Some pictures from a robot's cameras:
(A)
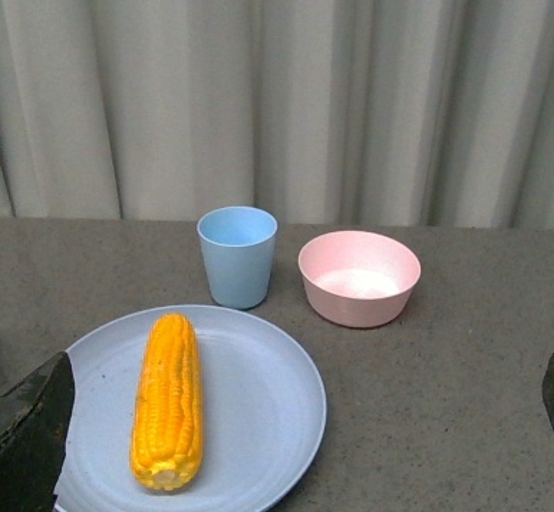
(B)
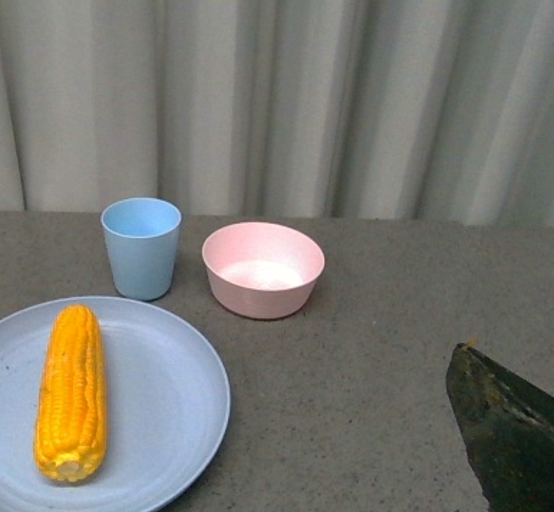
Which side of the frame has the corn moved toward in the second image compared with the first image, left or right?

Left

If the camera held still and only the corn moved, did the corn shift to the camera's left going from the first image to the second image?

Yes

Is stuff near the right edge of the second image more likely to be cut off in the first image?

Yes

